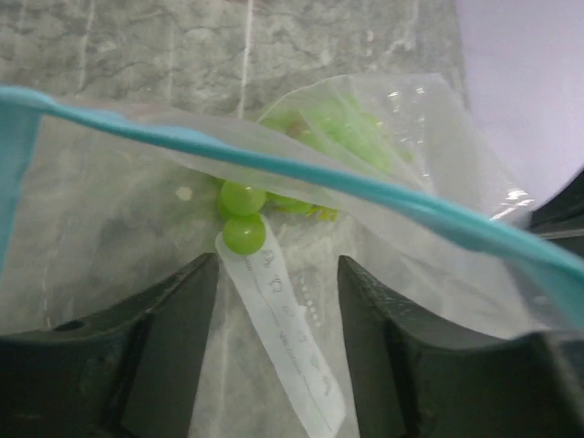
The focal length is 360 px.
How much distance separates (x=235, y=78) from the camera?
18.4 centimetres

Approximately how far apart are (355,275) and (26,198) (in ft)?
0.37

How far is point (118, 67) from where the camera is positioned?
13.9cm

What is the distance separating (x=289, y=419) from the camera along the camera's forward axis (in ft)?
0.65

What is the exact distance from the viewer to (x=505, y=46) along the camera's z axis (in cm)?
49.9

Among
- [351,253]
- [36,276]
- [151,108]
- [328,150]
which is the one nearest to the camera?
[36,276]

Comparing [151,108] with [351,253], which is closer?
[151,108]

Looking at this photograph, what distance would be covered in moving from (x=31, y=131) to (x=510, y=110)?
1.901ft

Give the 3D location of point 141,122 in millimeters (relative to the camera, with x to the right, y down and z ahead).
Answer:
(-60, -40, 143)

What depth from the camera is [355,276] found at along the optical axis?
121 mm

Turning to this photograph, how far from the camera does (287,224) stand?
0.21 m

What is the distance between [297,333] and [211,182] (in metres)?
0.10

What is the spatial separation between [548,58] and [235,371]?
55.7 cm

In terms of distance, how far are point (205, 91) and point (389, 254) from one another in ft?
0.60

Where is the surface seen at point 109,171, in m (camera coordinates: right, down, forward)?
(-0.069, -0.019, 0.135)

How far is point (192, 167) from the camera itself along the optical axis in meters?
0.16

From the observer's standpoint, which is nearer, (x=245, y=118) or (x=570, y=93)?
(x=245, y=118)

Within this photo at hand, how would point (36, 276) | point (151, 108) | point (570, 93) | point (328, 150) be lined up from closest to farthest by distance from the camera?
1. point (36, 276)
2. point (151, 108)
3. point (328, 150)
4. point (570, 93)

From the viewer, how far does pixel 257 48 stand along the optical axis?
19.7cm

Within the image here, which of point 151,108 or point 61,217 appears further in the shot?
point 151,108

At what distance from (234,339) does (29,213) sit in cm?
10.2

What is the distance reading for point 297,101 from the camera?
21.4 cm

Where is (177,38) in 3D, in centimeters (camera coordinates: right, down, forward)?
(-5.1, -8.2, 15.9)
